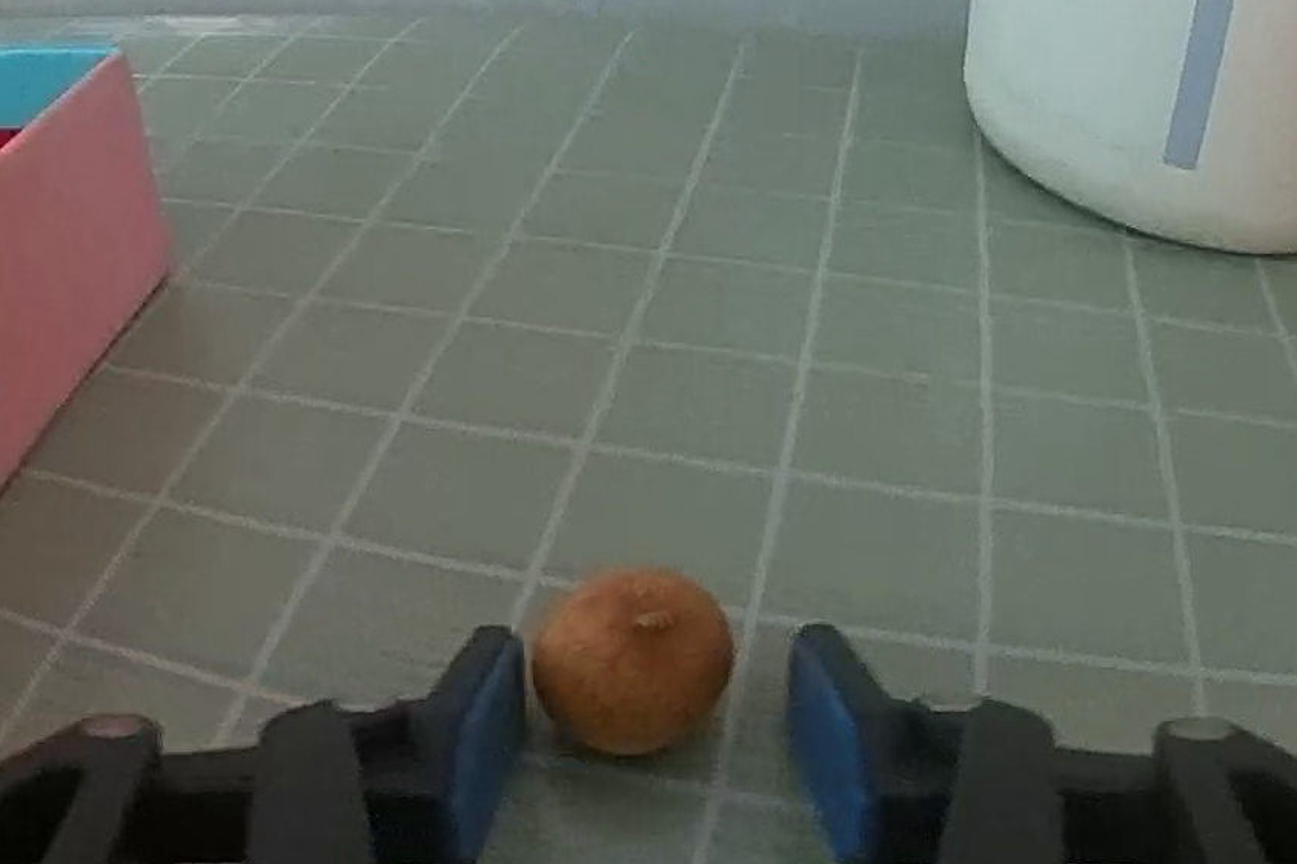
Operator: In the real world, how wide is the small tan-brown round fruit near [636, 651]? A rough figure will do. Spell it out.
Robot: three centimetres
Operator: distance camera the small tan-brown round fruit near [636, 651]
A rough figure will do. Spell it out.
Robot: fifteen centimetres
